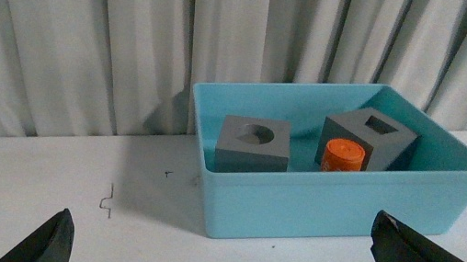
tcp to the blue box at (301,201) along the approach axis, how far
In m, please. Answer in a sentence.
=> For the fingertips to be even with the blue box, the arm must advance 0.23 m.
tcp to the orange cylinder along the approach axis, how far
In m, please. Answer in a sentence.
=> For the fingertips to be even with the orange cylinder, the arm must advance 0.30 m.
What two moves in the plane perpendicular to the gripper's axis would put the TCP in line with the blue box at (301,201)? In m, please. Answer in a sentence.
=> Aligning the claw with the blue box at (301,201) in the tool frame takes 0.12 m to the right and 0.19 m down.
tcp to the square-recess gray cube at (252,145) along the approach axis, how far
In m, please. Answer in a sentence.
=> For the fingertips to be even with the square-recess gray cube at (252,145), the arm must advance 0.30 m.
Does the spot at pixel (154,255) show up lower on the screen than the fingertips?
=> Yes.
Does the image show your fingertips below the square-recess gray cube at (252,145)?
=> Yes.
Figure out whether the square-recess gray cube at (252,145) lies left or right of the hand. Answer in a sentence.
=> For alignment with the square-recess gray cube at (252,145), the direction of travel is right.
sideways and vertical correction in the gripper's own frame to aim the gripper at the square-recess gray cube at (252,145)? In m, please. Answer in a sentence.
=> The in-plane displacement from the gripper axis to the square-recess gray cube at (252,145) amounts to 0.08 m to the right and 0.16 m down.
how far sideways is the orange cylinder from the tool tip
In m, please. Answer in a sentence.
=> Laterally, the orange cylinder lies away from the gripper tips by 0.19 m to the right.
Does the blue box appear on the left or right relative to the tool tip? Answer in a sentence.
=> To reach the blue box, the hand has to go right.
